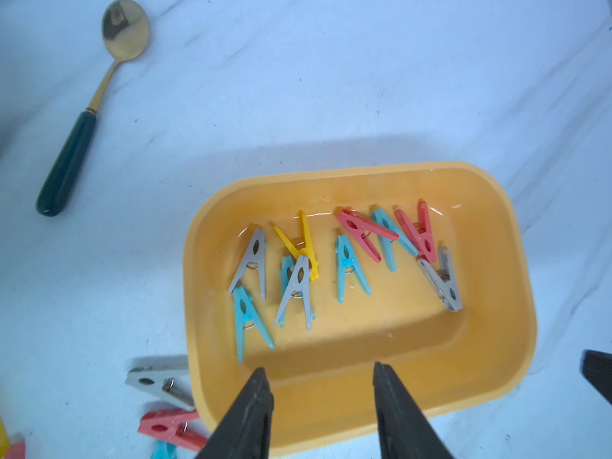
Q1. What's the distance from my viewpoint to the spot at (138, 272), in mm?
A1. Approximately 214mm.

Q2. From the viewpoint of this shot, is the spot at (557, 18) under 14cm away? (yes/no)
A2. No

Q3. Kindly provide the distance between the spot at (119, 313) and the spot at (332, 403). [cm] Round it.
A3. About 18cm apart.

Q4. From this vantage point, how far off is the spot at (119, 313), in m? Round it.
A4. It's 0.21m away.

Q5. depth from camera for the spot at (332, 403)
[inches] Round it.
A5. Roughly 7in.

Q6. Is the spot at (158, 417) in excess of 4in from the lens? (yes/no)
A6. Yes

